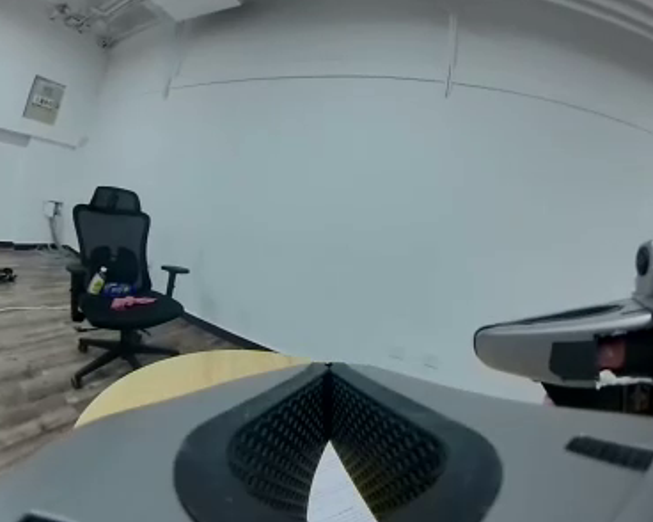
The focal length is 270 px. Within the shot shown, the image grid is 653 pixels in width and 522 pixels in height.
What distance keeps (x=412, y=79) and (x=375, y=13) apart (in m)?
0.731

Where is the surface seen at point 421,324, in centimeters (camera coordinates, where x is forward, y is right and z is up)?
(162.7, 59.6, -40.3)

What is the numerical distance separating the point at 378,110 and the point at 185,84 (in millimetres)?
1989

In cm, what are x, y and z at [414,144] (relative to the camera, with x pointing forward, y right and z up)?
(159.1, 57.1, 75.0)

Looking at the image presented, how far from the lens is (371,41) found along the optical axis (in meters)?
1.630

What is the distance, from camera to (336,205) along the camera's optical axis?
5.774 ft

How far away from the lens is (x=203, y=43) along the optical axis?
2107mm

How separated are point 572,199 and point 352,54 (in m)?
1.844

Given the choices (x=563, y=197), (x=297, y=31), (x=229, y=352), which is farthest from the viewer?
(x=297, y=31)

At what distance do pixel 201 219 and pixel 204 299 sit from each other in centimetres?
67.0

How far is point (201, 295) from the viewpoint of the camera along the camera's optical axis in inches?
84.05

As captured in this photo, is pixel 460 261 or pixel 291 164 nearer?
pixel 460 261

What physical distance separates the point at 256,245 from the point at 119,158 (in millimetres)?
2171

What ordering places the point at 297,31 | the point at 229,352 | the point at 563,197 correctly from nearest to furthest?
the point at 229,352 < the point at 563,197 < the point at 297,31

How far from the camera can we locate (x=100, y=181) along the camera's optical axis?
2.611 metres

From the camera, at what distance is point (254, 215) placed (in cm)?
194.8

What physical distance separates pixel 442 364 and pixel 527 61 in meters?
2.173

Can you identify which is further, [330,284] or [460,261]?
[330,284]

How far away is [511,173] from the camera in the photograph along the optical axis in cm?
142.0

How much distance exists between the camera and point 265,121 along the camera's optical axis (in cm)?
190.2

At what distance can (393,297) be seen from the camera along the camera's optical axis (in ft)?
5.493

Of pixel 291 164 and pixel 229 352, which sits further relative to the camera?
pixel 291 164

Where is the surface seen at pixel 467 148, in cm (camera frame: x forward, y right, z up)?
(149.4, 89.8, 70.6)
